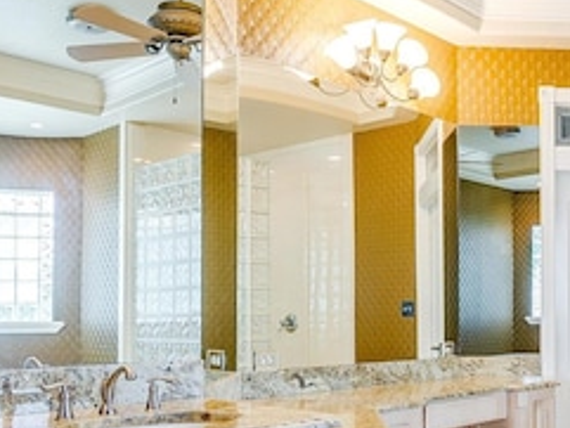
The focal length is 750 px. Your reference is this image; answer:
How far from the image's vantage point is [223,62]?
296 cm

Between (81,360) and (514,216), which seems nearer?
(81,360)

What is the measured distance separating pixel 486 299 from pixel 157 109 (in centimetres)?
233

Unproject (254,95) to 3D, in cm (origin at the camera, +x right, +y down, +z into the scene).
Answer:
(-11, -48, 325)

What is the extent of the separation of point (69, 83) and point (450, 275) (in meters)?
2.32

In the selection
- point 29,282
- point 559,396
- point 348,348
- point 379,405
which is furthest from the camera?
point 559,396

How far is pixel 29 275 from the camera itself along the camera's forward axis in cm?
229

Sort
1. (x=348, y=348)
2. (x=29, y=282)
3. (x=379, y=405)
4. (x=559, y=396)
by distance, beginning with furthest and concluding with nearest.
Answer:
(x=559, y=396)
(x=348, y=348)
(x=379, y=405)
(x=29, y=282)

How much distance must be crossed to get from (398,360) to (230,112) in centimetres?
154

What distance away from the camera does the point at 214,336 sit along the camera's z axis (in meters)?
2.87

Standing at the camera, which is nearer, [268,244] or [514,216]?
[268,244]

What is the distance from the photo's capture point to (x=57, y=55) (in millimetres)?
2424

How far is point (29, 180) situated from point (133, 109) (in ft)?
1.39

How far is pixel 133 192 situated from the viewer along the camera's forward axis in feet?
8.33

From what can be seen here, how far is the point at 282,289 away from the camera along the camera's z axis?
3.26 meters

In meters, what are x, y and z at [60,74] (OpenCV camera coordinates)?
(-0.66, -0.40, 2.43)

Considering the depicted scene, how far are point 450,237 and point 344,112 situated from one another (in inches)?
37.6

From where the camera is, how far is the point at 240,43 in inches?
127

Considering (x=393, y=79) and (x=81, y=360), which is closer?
(x=81, y=360)

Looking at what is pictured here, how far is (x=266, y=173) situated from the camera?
3.25 metres

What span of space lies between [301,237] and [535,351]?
1.81 meters

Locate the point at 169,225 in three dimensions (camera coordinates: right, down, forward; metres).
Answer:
(-0.39, 0.05, 2.65)

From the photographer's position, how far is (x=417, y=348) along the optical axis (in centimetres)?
381
